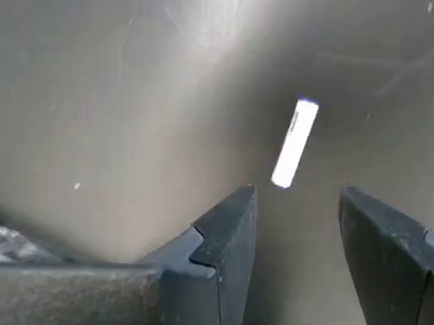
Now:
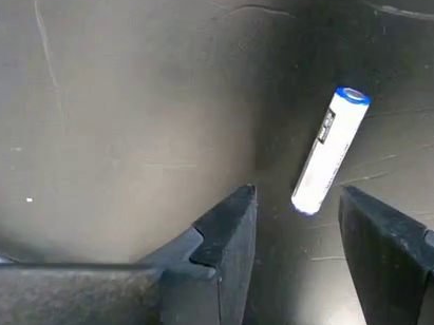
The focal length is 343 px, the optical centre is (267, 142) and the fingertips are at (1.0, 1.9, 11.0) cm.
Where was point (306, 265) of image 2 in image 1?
[297, 266]
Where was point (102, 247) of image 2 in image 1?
[125, 239]
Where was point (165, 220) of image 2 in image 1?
[176, 217]
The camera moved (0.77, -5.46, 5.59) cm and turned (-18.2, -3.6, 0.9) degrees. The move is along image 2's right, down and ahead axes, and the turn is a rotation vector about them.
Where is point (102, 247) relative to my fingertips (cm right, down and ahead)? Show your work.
Match in image 1: (125, 239)
Lens distortion: small
Without the rotation = (125, 239) rotated by (18.2, 3.6, -0.9) degrees = (155, 129)
Disparity in y = 129 - 247 = -118 px
Pixels from centre = 129 - 142 = -13 px
Depth = (focal length * move down - pixels from centre * move ahead) / disparity = (343 * (-5.46) - (-13) * 5.59) / (-118) = (-1872.78 - (-72.67)) / (-118) = -1800.11 / (-118) = 15.3 cm
Right of the camera = (x - centre x) * depth / focal length = (102 - 267) * 15.3 / 343 = -7.4 cm
Down from the camera = (y - centre y) * depth / focal length = (247 - 142) * 15.3 / 343 = 4.7 cm
Offset = (right, down, depth) - fingertips = (-7.4, 4.7, 15.3) - (1.0, 1.9, 11.0) = (-8.4, 2.8, 4.3) cm
Between the fingers? no
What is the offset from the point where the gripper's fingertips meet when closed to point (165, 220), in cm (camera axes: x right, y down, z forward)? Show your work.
Match in image 1: (176, 217)
Lens distortion: small
Without the rotation = (176, 217) rotated by (18.2, 3.6, -0.9) degrees = (201, 108)
Disparity in y = 108 - 220 = -112 px
Pixels from centre = 108 - 142 = -34 px
Depth = (focal length * move down - pixels from centre * move ahead) / disparity = (343 * (-5.46) - (-34) * 5.59) / (-112) = (-1872.78 - (-190.06)) / (-112) = -1682.72 / (-112) = 15.0 cm
Right of the camera = (x - centre x) * depth / focal length = (165 - 267) * 15.0 / 343 = -4.5 cm
Down from the camera = (y - centre y) * depth / focal length = (220 - 142) * 15.0 / 343 = 3.4 cm
Offset = (right, down, depth) - fingertips = (-4.5, 3.4, 15.0) - (1.0, 1.9, 11.0) = (-5.5, 1.5, 4.0) cm
Between the fingers? no
